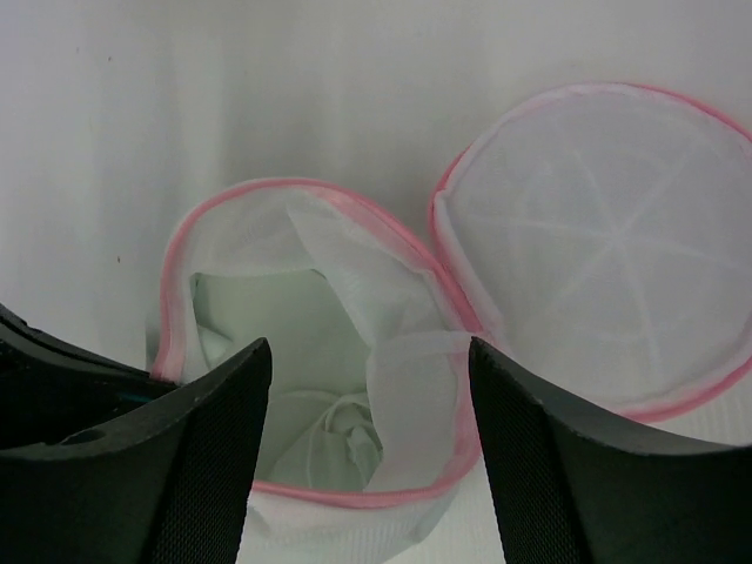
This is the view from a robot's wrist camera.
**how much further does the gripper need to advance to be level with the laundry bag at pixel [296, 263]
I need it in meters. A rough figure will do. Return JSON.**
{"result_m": 0.07}

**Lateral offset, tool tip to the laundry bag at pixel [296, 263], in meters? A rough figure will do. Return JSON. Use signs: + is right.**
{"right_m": -0.03}

